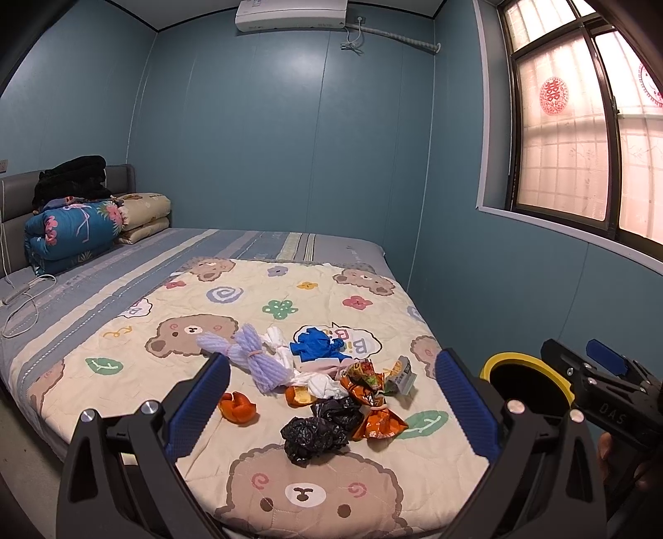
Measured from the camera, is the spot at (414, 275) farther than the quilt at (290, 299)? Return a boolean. true
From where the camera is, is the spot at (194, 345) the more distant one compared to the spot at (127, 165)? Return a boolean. false
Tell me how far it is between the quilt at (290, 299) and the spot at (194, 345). It's about 12.5 in.
